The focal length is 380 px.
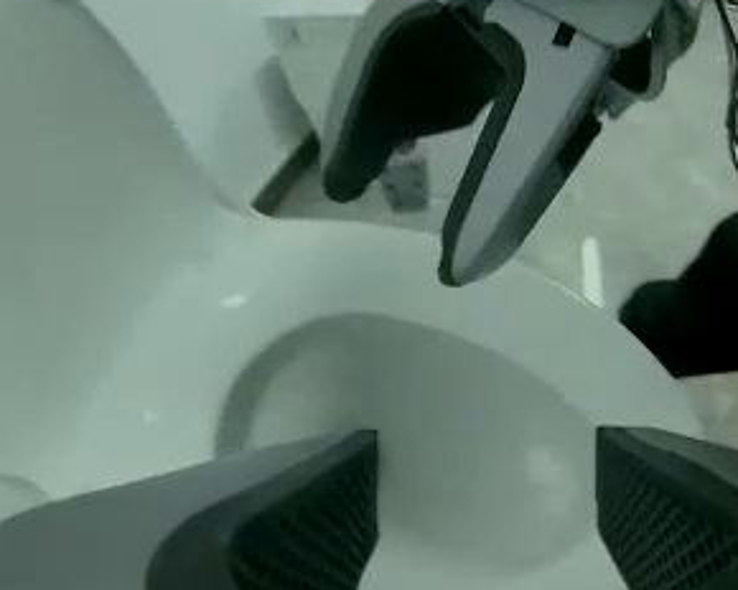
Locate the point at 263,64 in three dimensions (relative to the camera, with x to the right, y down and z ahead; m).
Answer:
(-0.294, -0.565, 0.900)

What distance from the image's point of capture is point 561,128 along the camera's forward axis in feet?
0.289

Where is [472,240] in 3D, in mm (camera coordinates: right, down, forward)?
(31, -17, 115)

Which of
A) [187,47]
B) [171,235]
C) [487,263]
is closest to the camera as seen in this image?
[487,263]

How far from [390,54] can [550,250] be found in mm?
769

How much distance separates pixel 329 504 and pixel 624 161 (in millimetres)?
1154

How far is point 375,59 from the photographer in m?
0.138

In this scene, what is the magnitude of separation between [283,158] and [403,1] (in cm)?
100.4

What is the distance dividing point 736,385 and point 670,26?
83.1 cm

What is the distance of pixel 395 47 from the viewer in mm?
135

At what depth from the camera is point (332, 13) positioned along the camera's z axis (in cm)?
68.4

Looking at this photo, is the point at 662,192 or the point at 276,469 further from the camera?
the point at 662,192

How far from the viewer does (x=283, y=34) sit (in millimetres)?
763

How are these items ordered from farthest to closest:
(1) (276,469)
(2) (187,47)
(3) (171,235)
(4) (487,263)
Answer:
1. (2) (187,47)
2. (3) (171,235)
3. (4) (487,263)
4. (1) (276,469)

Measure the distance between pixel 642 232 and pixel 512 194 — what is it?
883 millimetres

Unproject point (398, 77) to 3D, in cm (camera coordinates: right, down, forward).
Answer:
(0.8, -8.9, 14.5)

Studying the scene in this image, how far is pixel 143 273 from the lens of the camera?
14.30 inches

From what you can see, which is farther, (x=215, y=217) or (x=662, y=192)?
(x=662, y=192)

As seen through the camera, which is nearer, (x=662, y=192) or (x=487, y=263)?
(x=487, y=263)

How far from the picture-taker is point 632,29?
6.7 cm

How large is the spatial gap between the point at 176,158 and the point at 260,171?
659 mm

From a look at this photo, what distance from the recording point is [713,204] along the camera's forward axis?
0.720 meters

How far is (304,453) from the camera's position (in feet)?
0.263
